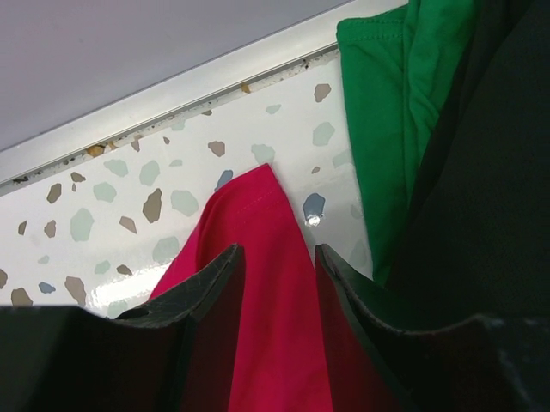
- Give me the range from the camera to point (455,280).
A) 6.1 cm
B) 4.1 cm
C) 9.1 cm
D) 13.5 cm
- D
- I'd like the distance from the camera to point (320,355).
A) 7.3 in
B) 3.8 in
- A
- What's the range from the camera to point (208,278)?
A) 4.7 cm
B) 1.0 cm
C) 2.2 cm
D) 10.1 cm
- D
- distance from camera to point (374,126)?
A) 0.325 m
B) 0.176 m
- B
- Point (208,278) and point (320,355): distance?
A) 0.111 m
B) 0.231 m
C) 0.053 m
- A
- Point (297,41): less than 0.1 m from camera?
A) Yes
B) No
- B
